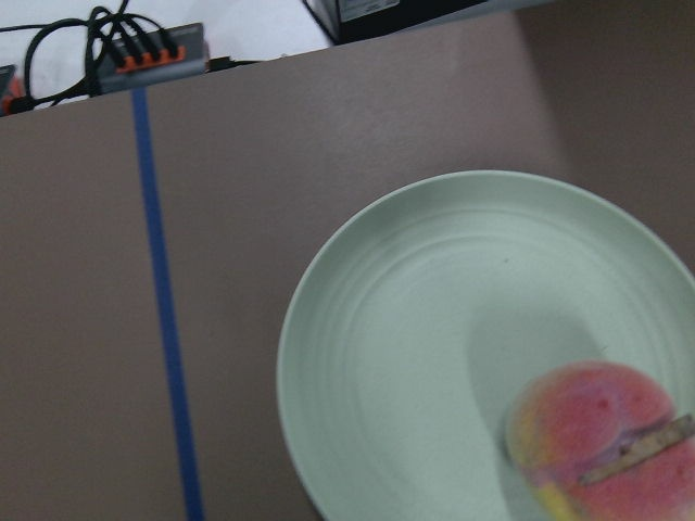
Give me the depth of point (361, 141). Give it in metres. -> 0.316
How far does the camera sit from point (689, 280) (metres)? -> 0.257
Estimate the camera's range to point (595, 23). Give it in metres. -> 0.323
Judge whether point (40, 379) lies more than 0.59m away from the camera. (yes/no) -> no
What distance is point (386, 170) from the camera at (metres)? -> 0.311
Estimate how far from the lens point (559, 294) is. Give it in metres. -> 0.282
